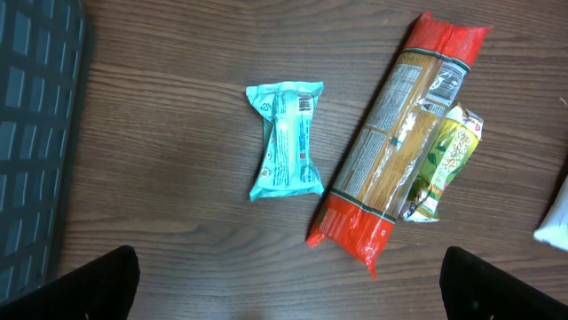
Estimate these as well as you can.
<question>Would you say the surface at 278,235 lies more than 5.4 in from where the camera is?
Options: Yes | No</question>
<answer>Yes</answer>
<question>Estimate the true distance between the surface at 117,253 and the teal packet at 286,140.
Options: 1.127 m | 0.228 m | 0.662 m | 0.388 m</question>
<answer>0.228 m</answer>
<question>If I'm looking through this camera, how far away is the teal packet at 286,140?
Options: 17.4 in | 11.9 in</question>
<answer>11.9 in</answer>
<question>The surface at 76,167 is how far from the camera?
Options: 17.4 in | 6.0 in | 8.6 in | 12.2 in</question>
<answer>12.2 in</answer>
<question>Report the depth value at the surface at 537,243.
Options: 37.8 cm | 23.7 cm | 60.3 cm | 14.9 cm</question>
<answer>37.8 cm</answer>
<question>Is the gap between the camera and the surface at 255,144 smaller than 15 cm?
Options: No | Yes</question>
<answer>No</answer>
